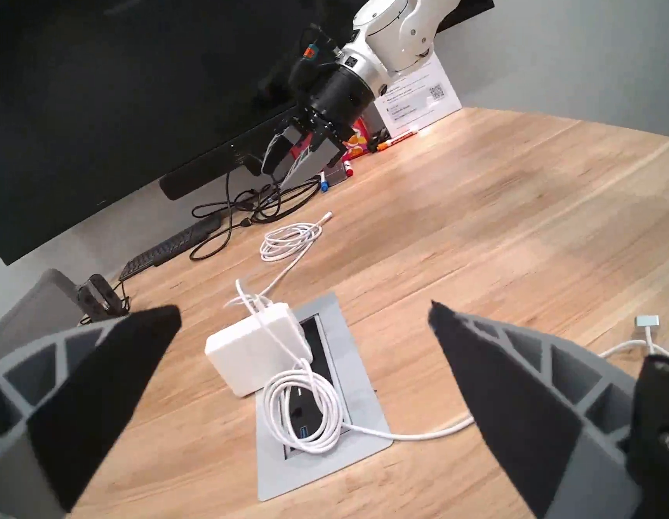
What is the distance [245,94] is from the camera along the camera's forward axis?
931 mm

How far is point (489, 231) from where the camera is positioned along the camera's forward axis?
0.476 metres

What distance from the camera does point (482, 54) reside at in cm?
116.2

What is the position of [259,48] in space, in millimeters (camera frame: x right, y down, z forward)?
(-186, -536, 890)

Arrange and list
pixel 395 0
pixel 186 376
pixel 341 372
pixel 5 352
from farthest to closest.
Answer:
pixel 5 352 → pixel 186 376 → pixel 395 0 → pixel 341 372

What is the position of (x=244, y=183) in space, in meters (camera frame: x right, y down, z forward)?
(-0.274, -0.229, 1.133)

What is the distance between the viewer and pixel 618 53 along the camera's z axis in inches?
49.33

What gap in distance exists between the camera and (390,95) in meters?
0.977

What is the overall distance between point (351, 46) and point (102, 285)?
0.684m

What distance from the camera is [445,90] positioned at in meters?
0.983

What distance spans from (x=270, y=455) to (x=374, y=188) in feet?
1.840

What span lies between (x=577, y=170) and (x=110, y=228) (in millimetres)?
1242

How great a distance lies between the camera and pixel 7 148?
867mm

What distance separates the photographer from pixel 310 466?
312mm

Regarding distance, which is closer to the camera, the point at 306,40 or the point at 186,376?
the point at 306,40

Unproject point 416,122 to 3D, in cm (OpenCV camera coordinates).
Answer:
(22.7, -36.5, 99.2)

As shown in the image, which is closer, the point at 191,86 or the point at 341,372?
the point at 341,372

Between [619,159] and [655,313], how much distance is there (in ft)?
0.942

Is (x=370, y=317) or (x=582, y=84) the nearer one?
(x=370, y=317)

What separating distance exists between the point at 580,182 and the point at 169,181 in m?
0.932

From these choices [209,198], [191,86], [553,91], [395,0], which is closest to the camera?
[395,0]

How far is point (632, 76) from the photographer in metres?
1.305

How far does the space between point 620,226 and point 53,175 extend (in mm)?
1226
